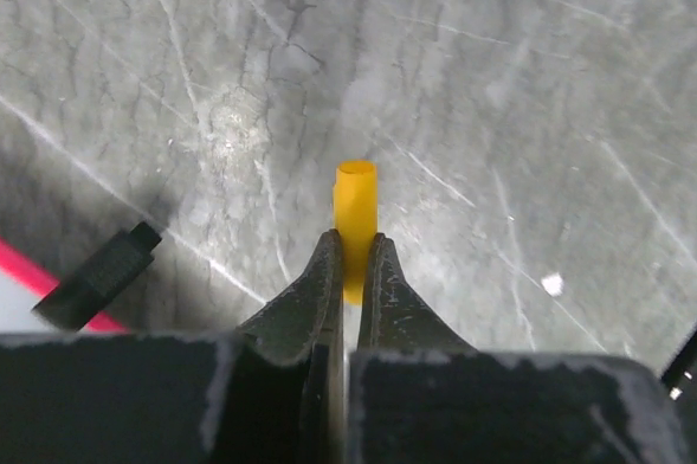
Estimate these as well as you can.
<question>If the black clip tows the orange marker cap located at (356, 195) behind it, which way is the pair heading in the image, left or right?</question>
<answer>left</answer>
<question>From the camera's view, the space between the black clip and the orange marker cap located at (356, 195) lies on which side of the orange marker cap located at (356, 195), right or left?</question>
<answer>left</answer>
